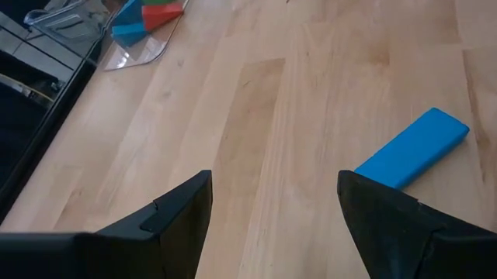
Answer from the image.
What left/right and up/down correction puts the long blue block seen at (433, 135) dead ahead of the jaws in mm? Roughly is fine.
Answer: 103 mm right and 7 mm up.
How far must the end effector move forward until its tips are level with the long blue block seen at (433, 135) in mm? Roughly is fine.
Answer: 50 mm.
